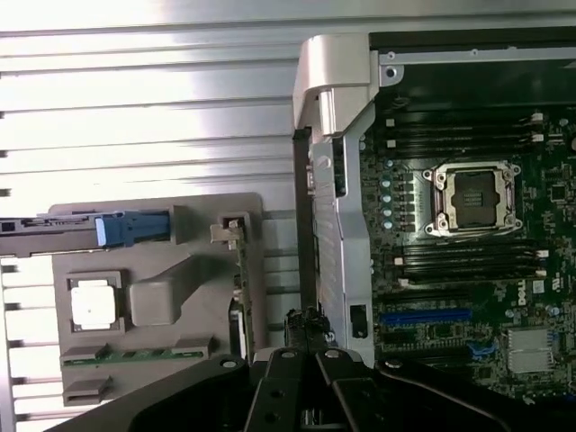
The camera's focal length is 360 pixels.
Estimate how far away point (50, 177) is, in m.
0.37
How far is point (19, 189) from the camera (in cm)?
36.9
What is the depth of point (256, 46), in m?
0.37
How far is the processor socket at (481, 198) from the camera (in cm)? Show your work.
Actual size ≈ 8.4 cm
Edge pixels: (433, 200), (513, 197)
Size in pixels = √((513 - 433)² + (200 - 197)²) = 80 px
Distance = focal length · actual size / size in pixels = 360 · 8.4 / 80 = 37.8 cm
